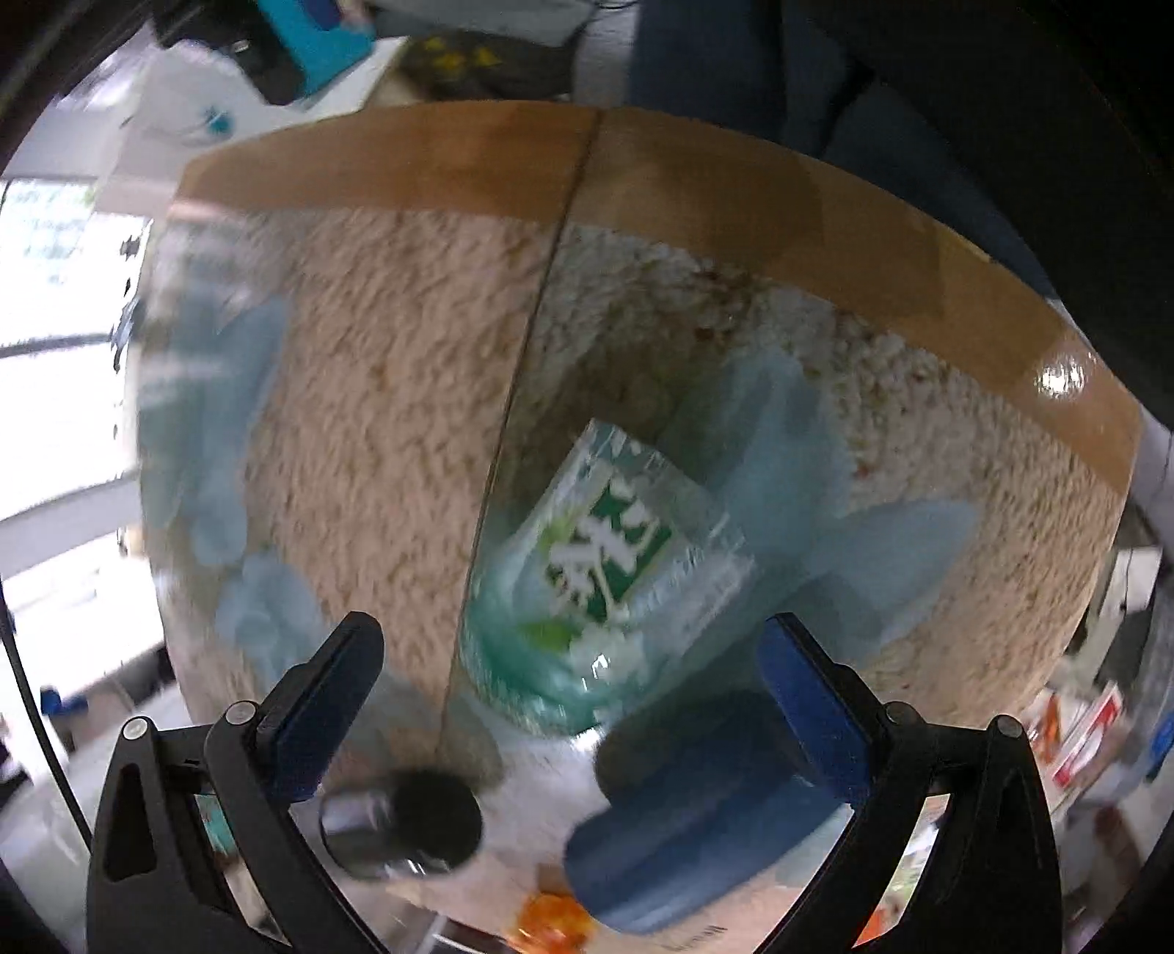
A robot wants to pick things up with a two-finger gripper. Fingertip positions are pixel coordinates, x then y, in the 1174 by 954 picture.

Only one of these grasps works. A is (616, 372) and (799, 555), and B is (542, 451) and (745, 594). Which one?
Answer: B

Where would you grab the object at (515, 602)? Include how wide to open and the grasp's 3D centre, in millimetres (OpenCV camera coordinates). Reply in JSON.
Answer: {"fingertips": [[493, 500], [703, 651]], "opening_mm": 80, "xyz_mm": [7, 27, 133]}

